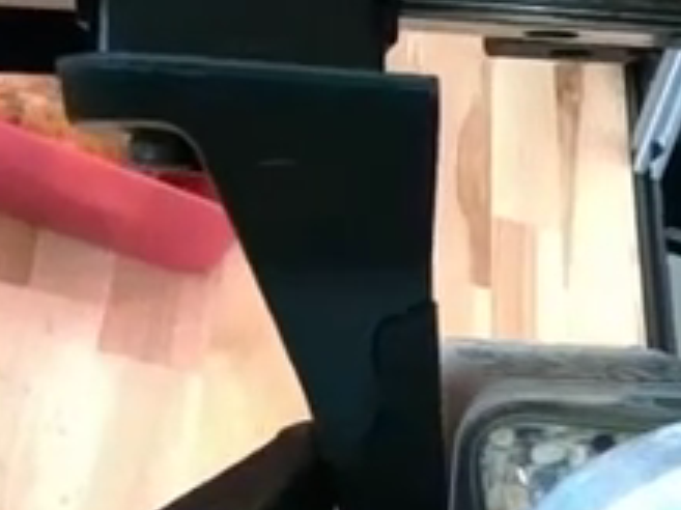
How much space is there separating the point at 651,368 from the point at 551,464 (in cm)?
3.1

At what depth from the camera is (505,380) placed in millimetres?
106

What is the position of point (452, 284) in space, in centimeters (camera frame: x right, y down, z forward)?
(5.7, 1.5, 50.0)

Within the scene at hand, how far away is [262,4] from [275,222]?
1.8 cm

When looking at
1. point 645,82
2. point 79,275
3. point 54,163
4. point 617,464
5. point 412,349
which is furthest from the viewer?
point 645,82

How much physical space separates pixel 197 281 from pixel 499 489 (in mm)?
369

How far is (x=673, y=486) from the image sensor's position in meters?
0.066

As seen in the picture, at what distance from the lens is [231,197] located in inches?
3.51

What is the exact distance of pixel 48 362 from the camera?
0.410 m

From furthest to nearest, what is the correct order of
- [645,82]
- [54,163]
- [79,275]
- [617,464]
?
[645,82]
[79,275]
[54,163]
[617,464]

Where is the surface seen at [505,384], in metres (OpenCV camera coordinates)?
(0.017, 0.014, 0.104)

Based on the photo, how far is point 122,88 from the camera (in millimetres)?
83

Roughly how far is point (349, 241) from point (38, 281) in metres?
0.353

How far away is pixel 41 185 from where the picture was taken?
408mm

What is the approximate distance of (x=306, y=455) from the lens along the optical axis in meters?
0.099

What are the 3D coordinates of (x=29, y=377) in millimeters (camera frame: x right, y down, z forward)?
(-115, 47, 404)

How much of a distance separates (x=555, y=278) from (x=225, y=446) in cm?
20.5

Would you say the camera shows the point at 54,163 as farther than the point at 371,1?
Yes

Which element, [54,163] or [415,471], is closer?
[415,471]

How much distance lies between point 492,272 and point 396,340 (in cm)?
42.4

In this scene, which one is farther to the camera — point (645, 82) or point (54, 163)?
point (645, 82)

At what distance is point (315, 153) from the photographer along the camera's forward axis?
0.087 meters

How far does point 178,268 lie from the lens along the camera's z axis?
44.7cm
